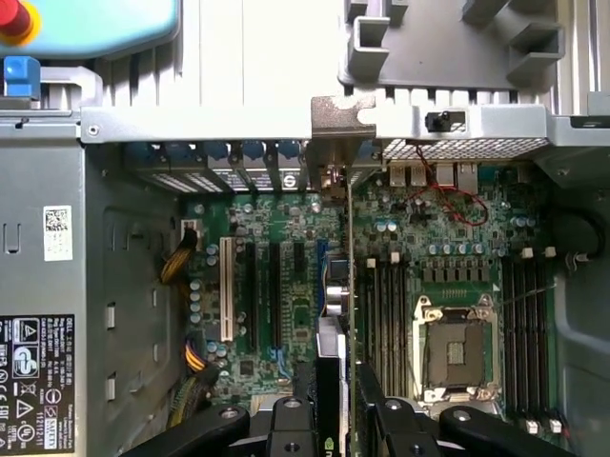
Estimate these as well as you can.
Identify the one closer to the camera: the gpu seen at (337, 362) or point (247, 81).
gpu seen at (337, 362)

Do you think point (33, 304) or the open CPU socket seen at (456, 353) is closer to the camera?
point (33, 304)

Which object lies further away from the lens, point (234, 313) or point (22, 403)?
point (234, 313)

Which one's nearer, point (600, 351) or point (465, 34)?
point (600, 351)

